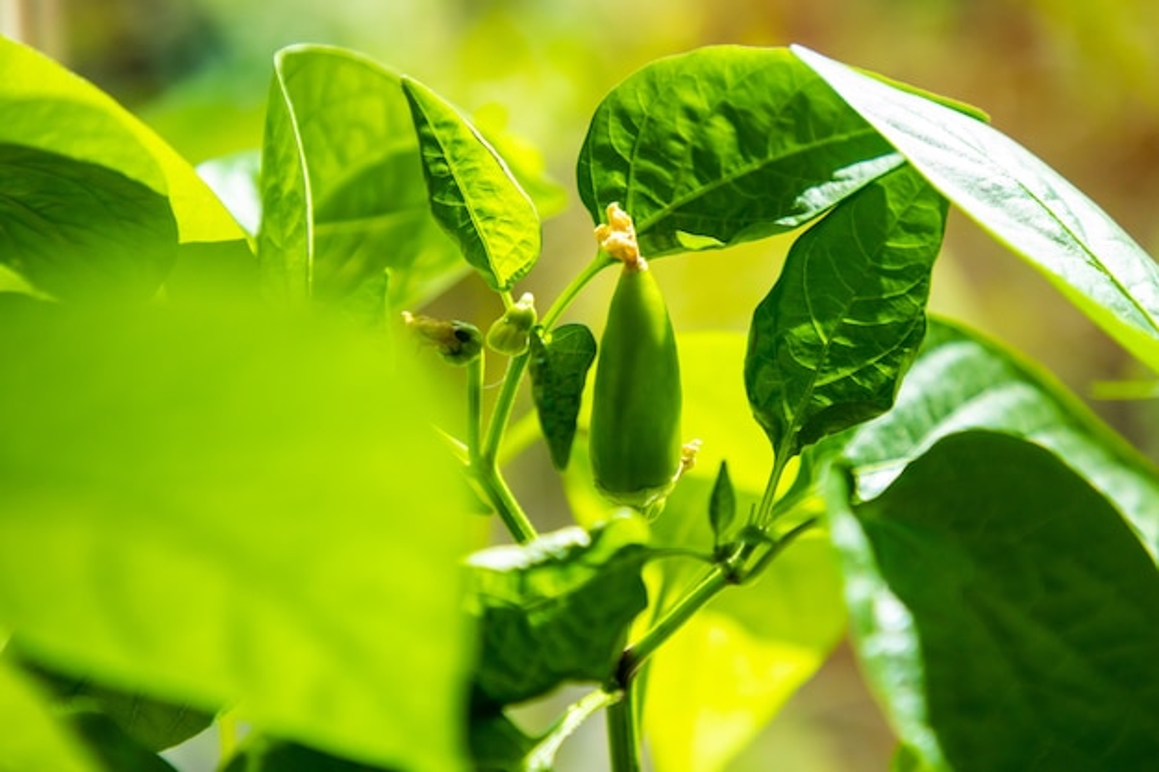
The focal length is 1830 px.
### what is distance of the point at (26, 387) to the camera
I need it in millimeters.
Somewhere near 181 millimeters.

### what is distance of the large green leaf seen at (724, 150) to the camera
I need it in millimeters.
Somewhere near 255 millimeters.

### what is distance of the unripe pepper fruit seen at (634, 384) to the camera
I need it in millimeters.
Somewhere near 239 millimeters.

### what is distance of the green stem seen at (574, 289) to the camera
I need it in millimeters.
Somewhere near 259 millimeters.

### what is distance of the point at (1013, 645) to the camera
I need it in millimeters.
Somewhere near 225 millimeters.

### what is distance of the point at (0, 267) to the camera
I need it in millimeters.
Somewhere near 264 millimeters.

